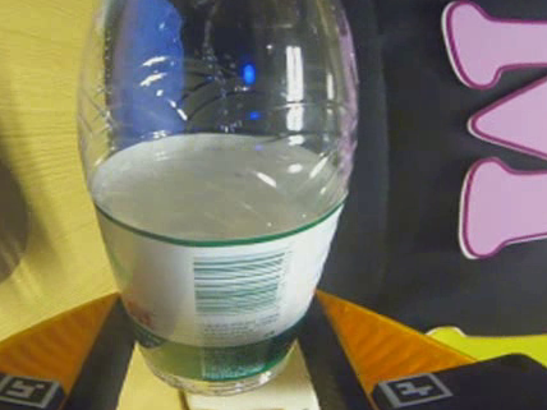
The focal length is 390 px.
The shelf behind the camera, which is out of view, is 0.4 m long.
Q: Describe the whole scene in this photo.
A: A clear plastic bottle with a white and green label is in front of the camera, between the orange-and-black fingers of a gripper. To its left is a light wood-like surface, and to its right is a dark surface with flat pink shapes. Part of something yellow-green shows near the lower right.
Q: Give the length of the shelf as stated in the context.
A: The shelf is 0.4 m long.
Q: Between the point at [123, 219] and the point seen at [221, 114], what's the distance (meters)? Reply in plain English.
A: It's about 0.04 m.
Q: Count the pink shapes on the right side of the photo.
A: There are three pink shapes.
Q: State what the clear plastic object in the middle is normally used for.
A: Holding drinks or other liquids.
